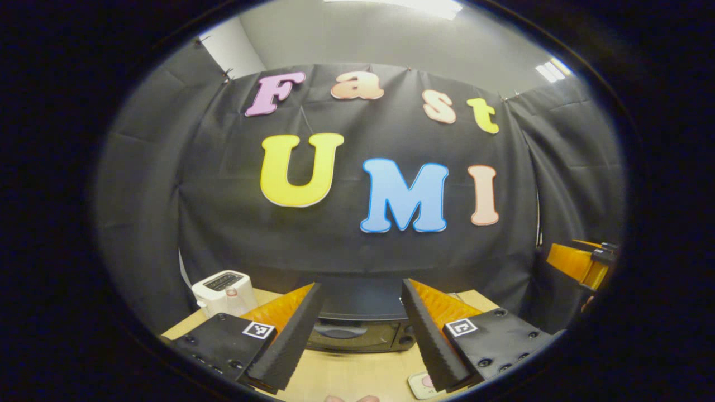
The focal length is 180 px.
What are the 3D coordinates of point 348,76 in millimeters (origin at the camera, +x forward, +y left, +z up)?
(696, 48, 750)

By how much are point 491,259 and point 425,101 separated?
935 mm

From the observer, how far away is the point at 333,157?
66.5 centimetres

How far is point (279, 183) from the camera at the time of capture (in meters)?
0.65

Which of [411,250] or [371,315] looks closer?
[371,315]

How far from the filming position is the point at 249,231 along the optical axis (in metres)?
0.64

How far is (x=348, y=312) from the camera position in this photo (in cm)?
33.5

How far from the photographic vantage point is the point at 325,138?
669 mm

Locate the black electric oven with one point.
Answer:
(357, 329)

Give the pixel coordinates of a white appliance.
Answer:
(223,291)

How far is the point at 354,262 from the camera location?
0.66 m

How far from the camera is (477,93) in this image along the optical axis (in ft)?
2.21

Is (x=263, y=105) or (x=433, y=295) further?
(x=263, y=105)

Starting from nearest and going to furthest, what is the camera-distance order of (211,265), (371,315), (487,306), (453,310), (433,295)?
(453,310) < (433,295) < (371,315) < (487,306) < (211,265)

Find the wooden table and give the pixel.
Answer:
(357, 374)

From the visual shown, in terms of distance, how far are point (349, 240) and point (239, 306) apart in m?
0.47

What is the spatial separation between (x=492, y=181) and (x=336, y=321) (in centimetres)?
88.8

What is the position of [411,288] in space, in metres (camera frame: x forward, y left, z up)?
(0.121, -0.042, -0.075)

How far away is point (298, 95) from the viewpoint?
68.5 cm

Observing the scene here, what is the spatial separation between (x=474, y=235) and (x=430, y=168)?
388 millimetres
